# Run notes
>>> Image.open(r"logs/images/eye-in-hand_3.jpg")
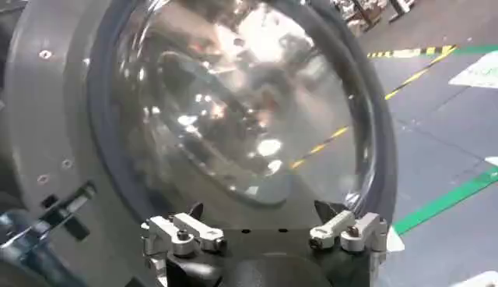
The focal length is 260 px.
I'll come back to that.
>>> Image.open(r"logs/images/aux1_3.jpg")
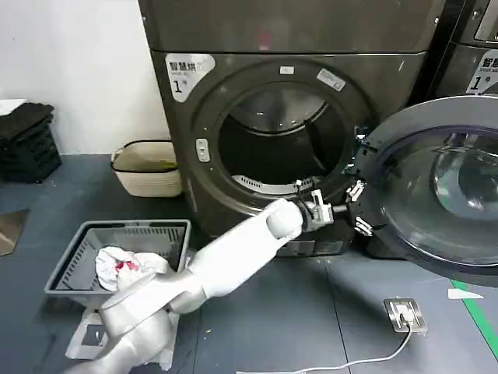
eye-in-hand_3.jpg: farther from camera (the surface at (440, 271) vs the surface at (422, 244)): the surface at (422, 244)
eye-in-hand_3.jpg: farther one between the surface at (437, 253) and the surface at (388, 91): the surface at (388, 91)
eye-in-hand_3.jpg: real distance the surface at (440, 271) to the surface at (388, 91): 148.7 centimeters
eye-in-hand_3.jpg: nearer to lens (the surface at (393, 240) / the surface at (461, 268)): the surface at (461, 268)
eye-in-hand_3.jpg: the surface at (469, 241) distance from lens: 56.7 centimeters
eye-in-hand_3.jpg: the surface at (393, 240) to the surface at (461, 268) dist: 18.3 centimeters
